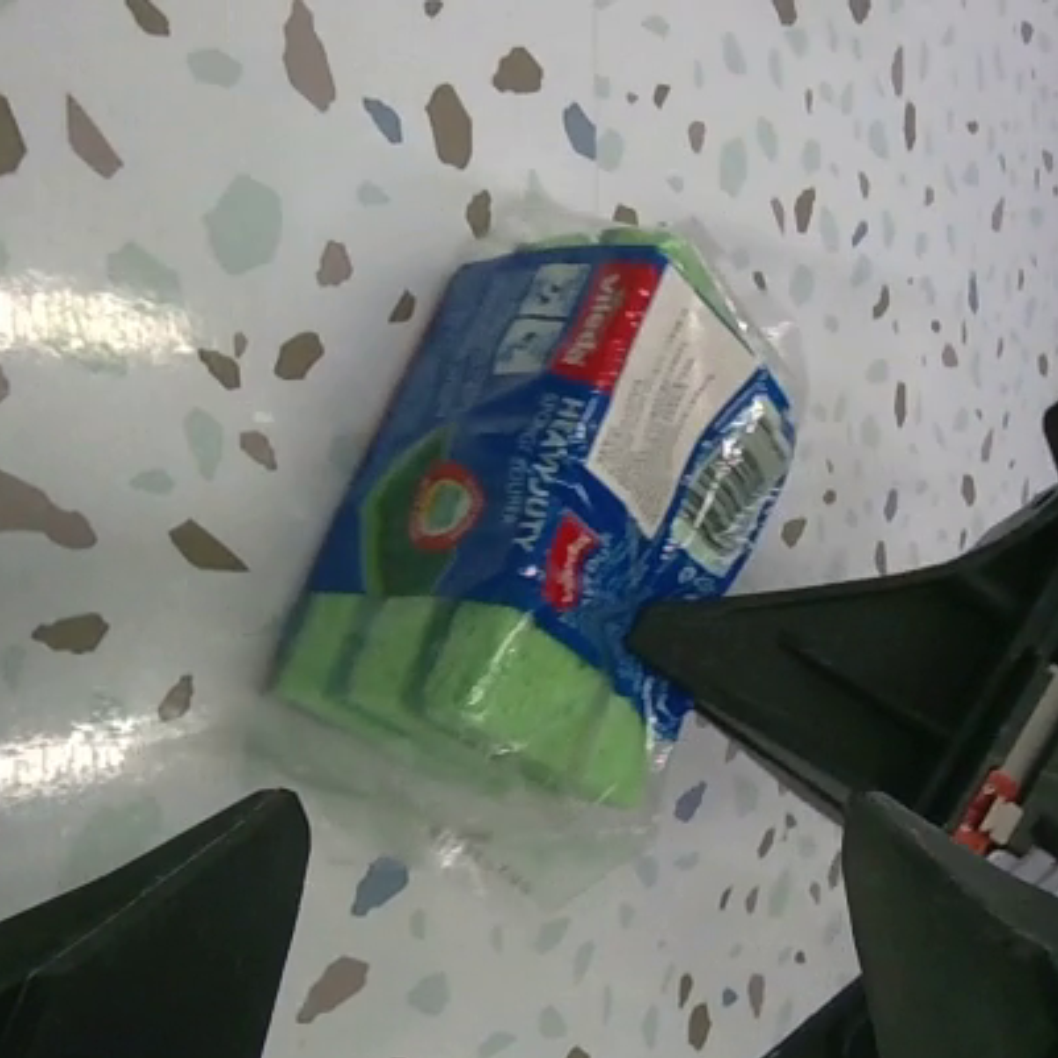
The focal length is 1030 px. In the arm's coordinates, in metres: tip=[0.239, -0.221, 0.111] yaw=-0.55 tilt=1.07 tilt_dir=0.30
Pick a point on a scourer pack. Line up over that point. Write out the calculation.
Scourer pack: pixel (576, 463)
Where the gripper would land: (195, 719)
Error right in the image ≈ 0.048 m
Error up in the image ≈ 0.053 m
Image right, in the arm's axes = (cos(yaw), sin(yaw)) = (cos(-0.55), sin(-0.55)) = (0.853, -0.523)
Image up, in the arm's axes = (-sin(yaw), cos(yaw)) = (0.523, 0.853)
Move = error right * image right + error up * image up = 0.048 * (0.853, -0.523) + 0.053 * (0.523, 0.853) = (0.069, 0.020) m
New position = tip + move = (0.239, -0.221) + (0.069, 0.020) = (0.308, -0.201) m
Length of the move = sqrt(0.069^2 + 0.020^2) = 0.072 m
Lined up to begin with (within 0.02 m)? 0.072 >= 0.02, so no
